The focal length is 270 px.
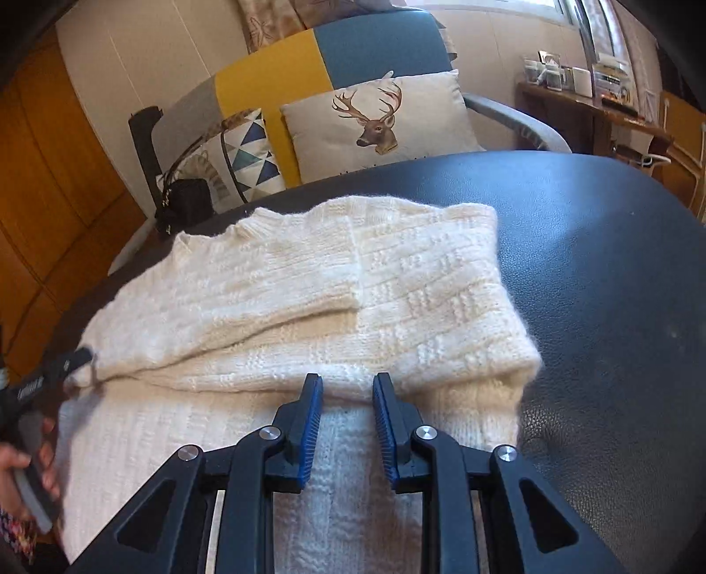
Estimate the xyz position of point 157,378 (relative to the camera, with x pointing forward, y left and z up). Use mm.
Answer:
(161, 142, -52)

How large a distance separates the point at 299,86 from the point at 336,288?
0.82 metres

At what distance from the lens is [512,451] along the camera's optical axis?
0.209 ft

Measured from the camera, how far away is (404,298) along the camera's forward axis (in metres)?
0.14

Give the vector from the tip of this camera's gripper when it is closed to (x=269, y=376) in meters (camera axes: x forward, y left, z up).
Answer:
(0.005, 0.042, 0.001)

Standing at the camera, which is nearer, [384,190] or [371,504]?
[371,504]

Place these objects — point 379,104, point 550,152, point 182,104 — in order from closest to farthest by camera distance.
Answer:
point 550,152
point 379,104
point 182,104

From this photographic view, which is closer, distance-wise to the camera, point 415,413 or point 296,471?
point 296,471

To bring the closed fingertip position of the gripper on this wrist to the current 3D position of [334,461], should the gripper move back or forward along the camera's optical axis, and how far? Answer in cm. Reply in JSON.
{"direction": "back", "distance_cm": 2.2}

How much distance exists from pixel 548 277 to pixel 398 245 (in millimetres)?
107

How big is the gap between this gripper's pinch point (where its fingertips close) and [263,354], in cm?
5.3

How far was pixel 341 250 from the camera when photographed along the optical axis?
0.18 metres

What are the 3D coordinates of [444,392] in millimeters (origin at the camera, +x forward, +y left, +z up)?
(107, -41, -36)

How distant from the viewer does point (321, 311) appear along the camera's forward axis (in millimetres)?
151

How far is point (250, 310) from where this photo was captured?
16.1 centimetres

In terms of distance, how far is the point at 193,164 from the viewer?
2.240ft

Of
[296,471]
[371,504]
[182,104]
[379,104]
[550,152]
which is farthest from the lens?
[182,104]

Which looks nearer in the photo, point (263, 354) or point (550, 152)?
point (263, 354)

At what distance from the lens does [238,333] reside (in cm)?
15.6

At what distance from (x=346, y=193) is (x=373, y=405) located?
0.25 m

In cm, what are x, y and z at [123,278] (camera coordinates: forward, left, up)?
(41.7, 46.6, 6.2)

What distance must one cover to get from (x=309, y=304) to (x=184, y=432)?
0.11 metres

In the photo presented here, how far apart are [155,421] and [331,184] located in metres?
0.32

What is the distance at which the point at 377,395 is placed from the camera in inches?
4.08

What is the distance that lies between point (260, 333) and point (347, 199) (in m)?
0.14

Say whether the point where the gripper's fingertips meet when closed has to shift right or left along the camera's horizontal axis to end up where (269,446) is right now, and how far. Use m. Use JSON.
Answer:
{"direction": "left", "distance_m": 0.025}

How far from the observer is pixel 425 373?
109 millimetres
